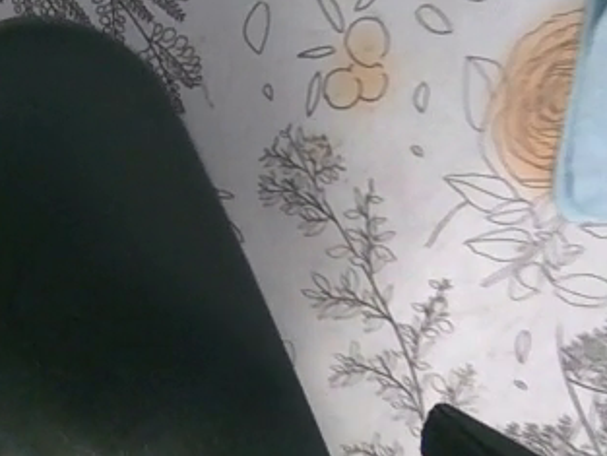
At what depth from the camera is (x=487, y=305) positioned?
0.203 metres

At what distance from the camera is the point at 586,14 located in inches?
7.27

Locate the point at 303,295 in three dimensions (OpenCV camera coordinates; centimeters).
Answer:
(-0.1, 1.5, 18.3)

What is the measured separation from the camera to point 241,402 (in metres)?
0.149

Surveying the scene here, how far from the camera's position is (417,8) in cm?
17.0

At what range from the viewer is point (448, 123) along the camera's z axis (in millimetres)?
182

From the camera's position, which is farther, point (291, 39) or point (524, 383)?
point (524, 383)

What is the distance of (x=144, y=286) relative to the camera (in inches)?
5.25

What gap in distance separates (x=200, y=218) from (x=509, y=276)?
0.300ft

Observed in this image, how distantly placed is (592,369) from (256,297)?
0.112 m

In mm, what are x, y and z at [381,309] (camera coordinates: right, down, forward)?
(17, 19, 192)

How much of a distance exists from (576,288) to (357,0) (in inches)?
3.66

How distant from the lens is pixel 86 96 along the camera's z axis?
12.4 cm

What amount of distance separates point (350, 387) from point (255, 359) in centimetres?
5.2

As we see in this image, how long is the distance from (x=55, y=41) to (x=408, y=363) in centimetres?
11.6

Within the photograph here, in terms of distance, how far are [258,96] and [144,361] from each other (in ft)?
0.188

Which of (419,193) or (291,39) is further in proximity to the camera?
(419,193)

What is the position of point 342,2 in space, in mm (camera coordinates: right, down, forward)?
(6, -42, 164)

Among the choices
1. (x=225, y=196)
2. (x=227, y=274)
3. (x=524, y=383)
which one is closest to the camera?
(x=227, y=274)

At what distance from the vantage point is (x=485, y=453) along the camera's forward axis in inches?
4.80

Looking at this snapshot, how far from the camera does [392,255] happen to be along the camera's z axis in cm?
18.8

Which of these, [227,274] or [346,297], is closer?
[227,274]

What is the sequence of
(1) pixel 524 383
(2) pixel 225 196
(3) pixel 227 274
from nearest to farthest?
1. (3) pixel 227 274
2. (2) pixel 225 196
3. (1) pixel 524 383
